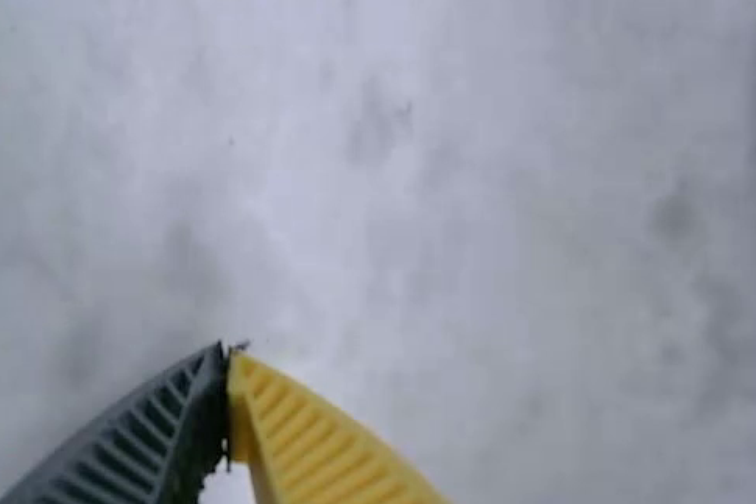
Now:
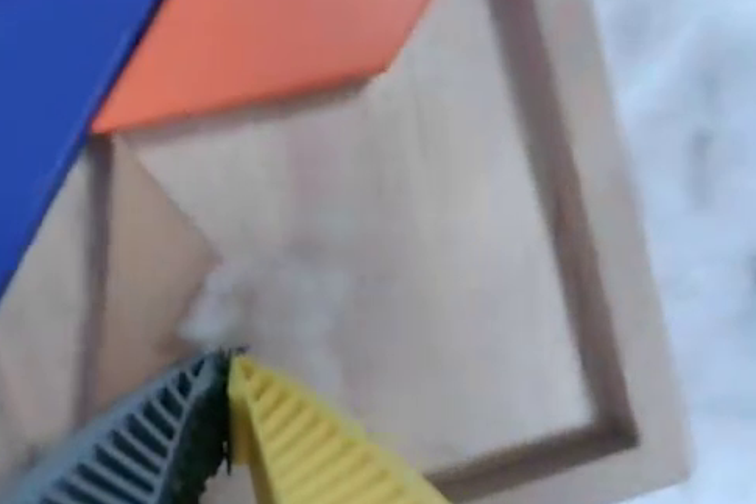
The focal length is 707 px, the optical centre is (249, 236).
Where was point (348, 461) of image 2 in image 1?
moved
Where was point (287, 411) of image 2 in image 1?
moved
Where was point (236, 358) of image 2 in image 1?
moved
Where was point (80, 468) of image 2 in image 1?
on the gripper
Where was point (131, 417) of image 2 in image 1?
on the gripper
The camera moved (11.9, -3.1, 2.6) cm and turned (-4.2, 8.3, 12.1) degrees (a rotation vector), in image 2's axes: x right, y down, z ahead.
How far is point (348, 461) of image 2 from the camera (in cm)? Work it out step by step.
Match in image 1: it moved, so can't triangulate
Estimated depth: about 10.0 cm
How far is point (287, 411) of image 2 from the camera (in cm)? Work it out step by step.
Match in image 1: it moved, so can't triangulate
Estimated depth: about 11.0 cm
